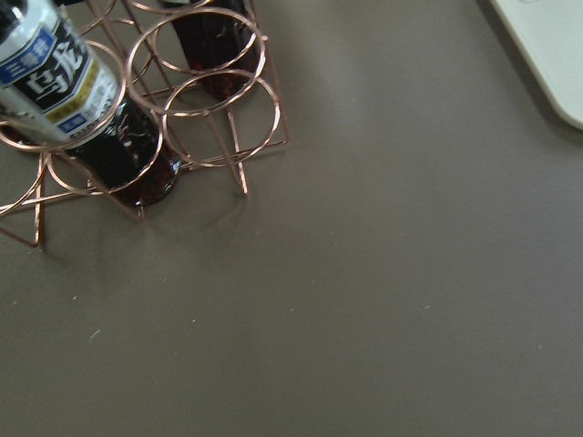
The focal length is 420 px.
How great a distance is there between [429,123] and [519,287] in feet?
0.488

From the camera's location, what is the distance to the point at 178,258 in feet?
1.085

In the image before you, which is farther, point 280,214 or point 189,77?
point 189,77

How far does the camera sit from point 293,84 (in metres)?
0.387

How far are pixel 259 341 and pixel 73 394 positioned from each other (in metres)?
0.136

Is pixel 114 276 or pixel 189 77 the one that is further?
pixel 189 77

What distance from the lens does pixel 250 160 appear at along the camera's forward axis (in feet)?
1.180

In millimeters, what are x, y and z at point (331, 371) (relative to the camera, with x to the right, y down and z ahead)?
(27, 103, 288)

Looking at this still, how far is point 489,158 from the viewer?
1.110 ft

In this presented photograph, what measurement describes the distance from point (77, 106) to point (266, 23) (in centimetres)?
24.5

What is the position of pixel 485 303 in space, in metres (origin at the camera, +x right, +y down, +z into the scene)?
(0.135, 0.058, 0.295)

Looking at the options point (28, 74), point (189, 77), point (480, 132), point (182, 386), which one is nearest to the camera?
point (28, 74)

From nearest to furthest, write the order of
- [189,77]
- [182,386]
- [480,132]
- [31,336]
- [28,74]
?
[28,74], [182,386], [31,336], [480,132], [189,77]

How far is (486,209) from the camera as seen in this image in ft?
1.056

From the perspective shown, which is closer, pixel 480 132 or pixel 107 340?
pixel 107 340

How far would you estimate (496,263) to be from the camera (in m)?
0.305

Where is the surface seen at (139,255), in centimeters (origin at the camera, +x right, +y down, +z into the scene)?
(-12.0, 2.7, 33.5)

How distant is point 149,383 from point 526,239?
0.949 feet

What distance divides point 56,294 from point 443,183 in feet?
1.029

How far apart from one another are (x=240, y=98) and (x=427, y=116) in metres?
0.165

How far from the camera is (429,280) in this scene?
1.001 feet

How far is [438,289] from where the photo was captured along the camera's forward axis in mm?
302

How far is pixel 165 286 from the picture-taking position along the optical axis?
0.323 meters
